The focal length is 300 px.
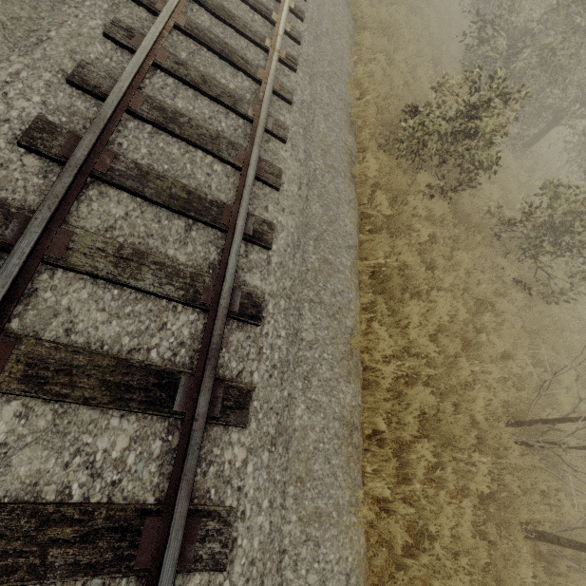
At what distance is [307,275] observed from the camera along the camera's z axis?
4076 millimetres

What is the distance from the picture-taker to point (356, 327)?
4.35 m

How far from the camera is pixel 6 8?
323 cm

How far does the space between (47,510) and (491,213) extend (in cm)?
1076

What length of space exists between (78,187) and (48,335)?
1.34 m

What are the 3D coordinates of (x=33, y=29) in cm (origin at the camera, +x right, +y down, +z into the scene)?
(-283, -286, 329)

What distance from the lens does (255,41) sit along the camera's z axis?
5.17m

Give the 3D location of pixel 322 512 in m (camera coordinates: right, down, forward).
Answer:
(0.29, 2.18, 3.00)

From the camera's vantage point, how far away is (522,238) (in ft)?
29.9

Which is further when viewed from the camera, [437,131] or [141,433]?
[437,131]

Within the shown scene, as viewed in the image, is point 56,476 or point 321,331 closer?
point 56,476

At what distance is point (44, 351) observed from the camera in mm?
2162

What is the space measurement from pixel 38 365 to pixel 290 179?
3.59 m

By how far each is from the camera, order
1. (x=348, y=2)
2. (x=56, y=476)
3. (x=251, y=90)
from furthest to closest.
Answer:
(x=348, y=2)
(x=251, y=90)
(x=56, y=476)

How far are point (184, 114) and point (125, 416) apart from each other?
11.3ft

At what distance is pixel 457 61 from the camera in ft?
45.7

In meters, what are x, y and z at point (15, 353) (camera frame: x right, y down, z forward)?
(-1.92, 0.42, 2.08)

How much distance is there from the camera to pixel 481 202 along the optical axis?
862 centimetres

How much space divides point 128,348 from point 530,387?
7821 mm

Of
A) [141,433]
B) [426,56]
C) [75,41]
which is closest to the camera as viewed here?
[141,433]

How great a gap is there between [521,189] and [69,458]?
1516 centimetres

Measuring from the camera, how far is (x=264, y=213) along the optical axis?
12.7 feet
